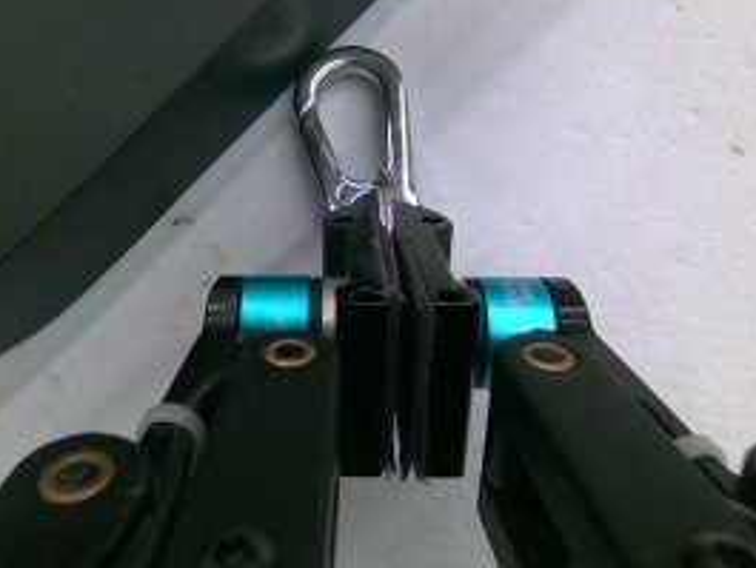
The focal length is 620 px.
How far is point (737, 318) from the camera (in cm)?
11.3
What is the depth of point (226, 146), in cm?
13.0
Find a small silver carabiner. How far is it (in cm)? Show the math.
Location: (349, 61)
Opposite edges: (301, 134), (406, 123)
Apparent span = √((406 - 301)² + (134 - 123)²) = 106 px
True span ≈ 2.1 cm
Distance = focal length · true span / apparent span = 620 · 2.1 / 106 = 12.3 cm
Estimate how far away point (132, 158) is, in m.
0.11
